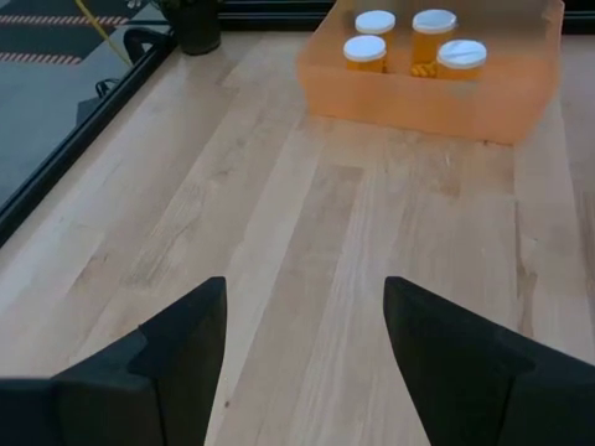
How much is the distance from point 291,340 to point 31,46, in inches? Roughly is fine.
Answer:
Roughly 128 in
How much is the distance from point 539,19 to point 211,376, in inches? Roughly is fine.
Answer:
Roughly 21 in
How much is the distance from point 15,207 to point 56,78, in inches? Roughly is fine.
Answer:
Roughly 94 in
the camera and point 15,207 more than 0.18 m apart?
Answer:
Yep
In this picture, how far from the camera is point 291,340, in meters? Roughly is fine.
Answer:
Roughly 0.31 m
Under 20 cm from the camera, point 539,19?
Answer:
Nope
